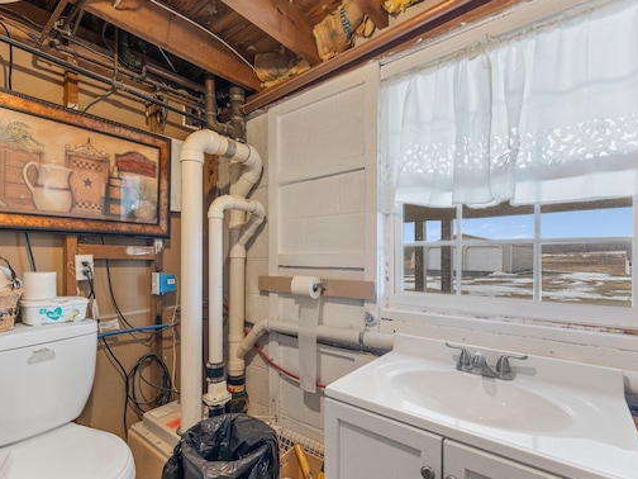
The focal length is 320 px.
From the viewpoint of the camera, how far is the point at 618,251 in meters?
1.11

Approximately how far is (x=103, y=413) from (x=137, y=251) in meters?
0.89

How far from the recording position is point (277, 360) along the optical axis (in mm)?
1821

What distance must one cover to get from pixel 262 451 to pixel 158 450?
847mm

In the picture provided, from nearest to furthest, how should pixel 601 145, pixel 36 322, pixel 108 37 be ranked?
pixel 601 145 → pixel 36 322 → pixel 108 37

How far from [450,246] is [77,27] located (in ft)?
6.67

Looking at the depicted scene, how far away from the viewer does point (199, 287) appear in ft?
5.33

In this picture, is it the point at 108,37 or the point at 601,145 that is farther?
the point at 108,37

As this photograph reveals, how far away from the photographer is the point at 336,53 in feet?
5.60

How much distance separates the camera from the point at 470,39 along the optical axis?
51.7 inches

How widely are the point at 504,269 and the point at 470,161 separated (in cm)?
44

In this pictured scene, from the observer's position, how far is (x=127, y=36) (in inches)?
67.7

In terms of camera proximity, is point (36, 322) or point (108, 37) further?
point (108, 37)

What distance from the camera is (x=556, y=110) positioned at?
3.67 feet

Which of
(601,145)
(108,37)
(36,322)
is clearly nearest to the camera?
(601,145)

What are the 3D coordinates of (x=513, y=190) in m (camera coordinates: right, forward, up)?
(0.67, 1.18, 0.17)

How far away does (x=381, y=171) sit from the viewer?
1.50 meters

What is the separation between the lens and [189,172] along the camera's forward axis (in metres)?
1.62

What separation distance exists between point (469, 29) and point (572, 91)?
0.46 m

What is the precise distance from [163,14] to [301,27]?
0.67 metres

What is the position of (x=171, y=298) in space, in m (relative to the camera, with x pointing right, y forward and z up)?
(-0.94, 1.96, -0.38)

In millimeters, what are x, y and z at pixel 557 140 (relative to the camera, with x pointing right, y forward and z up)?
(768, 1109, 319)

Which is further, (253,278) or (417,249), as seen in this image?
(253,278)
